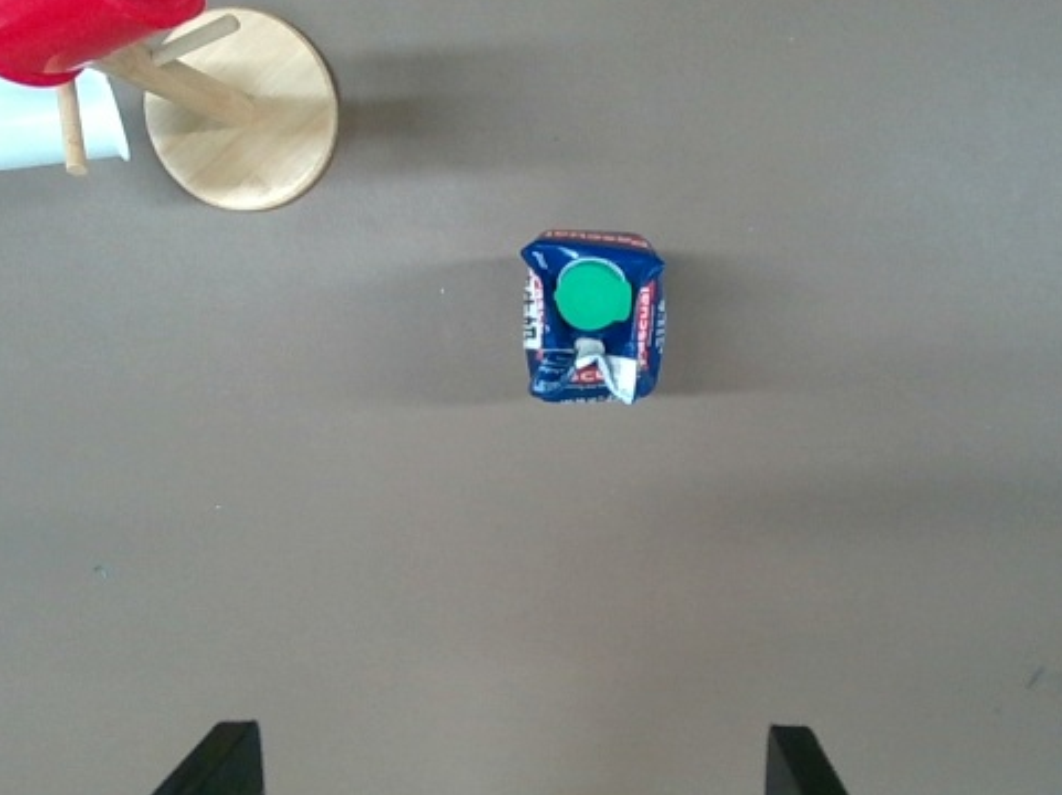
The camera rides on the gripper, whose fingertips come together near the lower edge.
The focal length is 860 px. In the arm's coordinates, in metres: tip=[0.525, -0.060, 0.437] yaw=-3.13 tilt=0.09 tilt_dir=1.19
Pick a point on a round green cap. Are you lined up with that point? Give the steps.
Round green cap: pixel (592, 288)
Where the gripper would land: (573, 435)
Offset right in the picture ≈ 0.015 m
Offset up in the picture ≈ 0.097 m
Picture right, in the arm's axes = (cos(yaw), sin(yaw)) = (cos(-3.13), sin(-3.13)) = (-1.000, -0.012)
Picture up, in the arm's axes = (-sin(yaw), cos(yaw)) = (0.012, -1.000)
Move = offset right · picture right + offset up · picture up = 0.015 · (-1.000, -0.012) + 0.097 · (0.012, -1.000) = (-0.014, -0.097) m
Target = tip + move = (0.525, -0.060) + (-0.014, -0.097) = (0.511, -0.157) m
Length of the move = √((-0.014)² + (-0.097)²) = 0.098 m
Lined up (within 0.02 m)? 0.098 ≥ 0.02, so no
